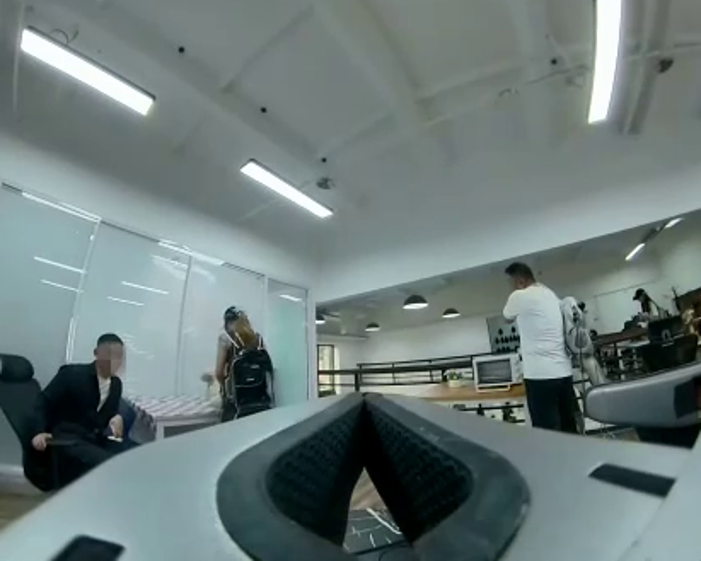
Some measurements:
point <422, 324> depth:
5.85 m.
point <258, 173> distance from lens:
2.27 m.
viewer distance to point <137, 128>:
2.26 m.
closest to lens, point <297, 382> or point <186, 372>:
Point <186, 372>.
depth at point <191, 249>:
2.80 m.
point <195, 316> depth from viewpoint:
2.70 m.
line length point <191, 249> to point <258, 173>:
1.32 m.
